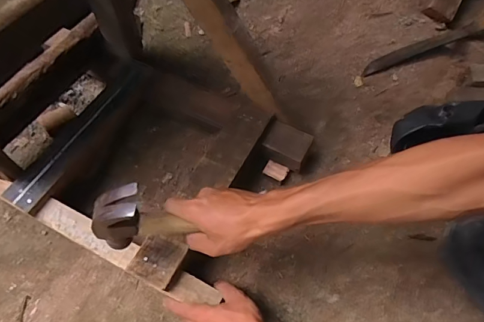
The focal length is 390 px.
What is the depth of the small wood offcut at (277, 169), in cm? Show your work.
Edges: (265, 165), (286, 177)
True span ≈ 4.2 cm
Apparent span = √((286 - 265)² + (177 - 165)²) = 24 px
Distance from the camera = focal length · true span / apparent span = 390 · 4.2 / 24 = 68.2 cm
